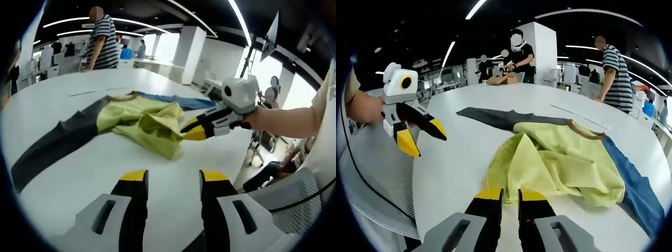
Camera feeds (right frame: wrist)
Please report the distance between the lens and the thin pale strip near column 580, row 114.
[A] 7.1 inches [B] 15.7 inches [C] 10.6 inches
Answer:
[B] 15.7 inches
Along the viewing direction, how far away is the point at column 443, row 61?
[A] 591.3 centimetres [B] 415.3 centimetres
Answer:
[B] 415.3 centimetres
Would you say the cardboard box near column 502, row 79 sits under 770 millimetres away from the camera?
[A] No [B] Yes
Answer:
[A] No
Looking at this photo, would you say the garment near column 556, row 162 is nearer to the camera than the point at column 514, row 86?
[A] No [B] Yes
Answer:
[B] Yes
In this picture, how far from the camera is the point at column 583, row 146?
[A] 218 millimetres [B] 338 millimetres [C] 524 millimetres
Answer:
[A] 218 millimetres
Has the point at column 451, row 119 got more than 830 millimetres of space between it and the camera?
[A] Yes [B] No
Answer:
[B] No
